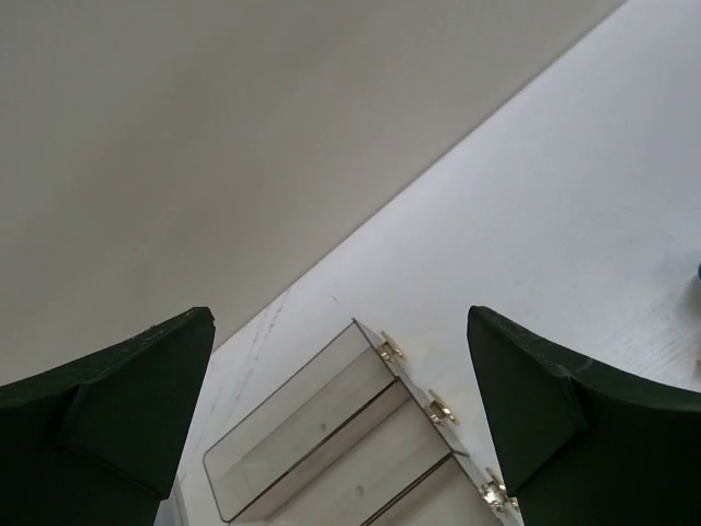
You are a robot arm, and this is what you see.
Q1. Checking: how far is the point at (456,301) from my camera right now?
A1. 466mm

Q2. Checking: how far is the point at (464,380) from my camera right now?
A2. 426mm

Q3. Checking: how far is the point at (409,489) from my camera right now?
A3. 399mm

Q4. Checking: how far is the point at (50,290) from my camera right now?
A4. 424mm

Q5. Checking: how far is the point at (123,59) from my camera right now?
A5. 325mm

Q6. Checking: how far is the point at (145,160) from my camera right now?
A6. 383mm

